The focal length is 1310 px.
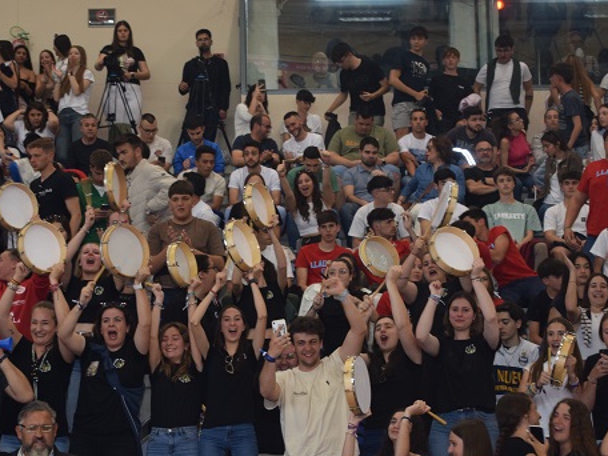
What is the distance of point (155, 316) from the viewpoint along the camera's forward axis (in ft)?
30.8

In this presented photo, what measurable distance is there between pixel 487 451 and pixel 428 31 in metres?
11.2

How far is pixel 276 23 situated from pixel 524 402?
11.3 m

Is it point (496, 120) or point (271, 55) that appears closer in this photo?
point (496, 120)

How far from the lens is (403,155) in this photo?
14.5 metres

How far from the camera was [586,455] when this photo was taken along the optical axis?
27.6 ft

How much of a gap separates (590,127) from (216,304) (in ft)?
25.3

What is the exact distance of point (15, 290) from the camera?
31.4 feet

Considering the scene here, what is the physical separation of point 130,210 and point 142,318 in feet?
10.8

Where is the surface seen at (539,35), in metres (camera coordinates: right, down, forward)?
(3.31, -2.71, 18.75)

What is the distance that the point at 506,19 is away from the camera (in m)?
18.9

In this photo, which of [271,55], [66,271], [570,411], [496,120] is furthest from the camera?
[271,55]

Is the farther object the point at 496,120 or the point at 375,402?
the point at 496,120

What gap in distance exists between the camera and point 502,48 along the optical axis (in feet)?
56.9

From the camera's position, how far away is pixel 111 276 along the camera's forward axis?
10.5m

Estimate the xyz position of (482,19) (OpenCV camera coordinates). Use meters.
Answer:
(2.51, -2.94, 18.76)

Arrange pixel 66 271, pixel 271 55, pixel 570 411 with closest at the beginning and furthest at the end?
pixel 570 411 → pixel 66 271 → pixel 271 55

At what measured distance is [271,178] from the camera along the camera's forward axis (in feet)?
45.3

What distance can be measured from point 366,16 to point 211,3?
255cm

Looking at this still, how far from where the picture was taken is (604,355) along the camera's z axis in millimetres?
9348

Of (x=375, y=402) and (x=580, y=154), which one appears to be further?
(x=580, y=154)

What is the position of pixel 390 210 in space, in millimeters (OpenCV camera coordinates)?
(786, -163, 12062)

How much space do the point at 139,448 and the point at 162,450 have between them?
0.83 ft
